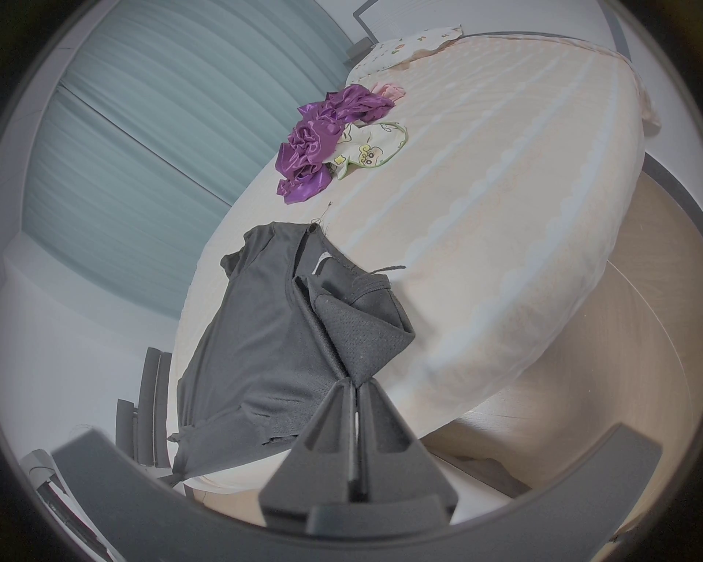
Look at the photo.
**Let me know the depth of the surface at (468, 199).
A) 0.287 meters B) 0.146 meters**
B

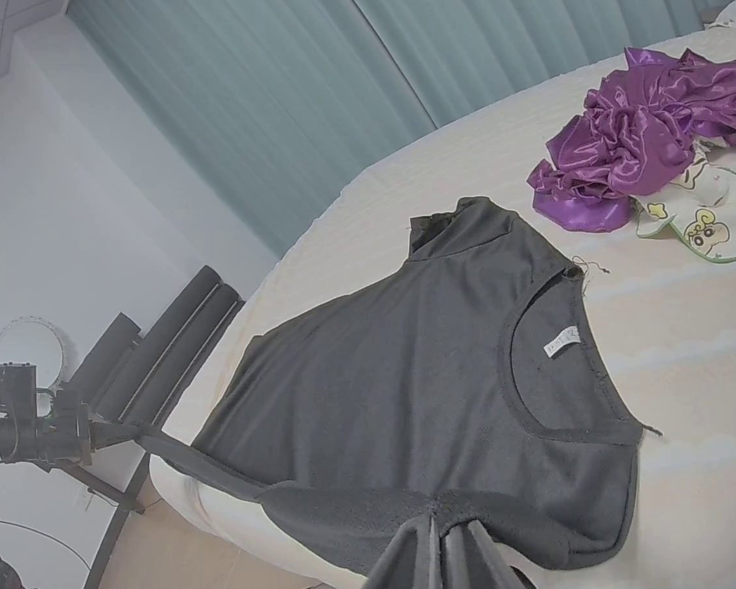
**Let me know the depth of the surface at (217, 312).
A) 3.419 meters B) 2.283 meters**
B

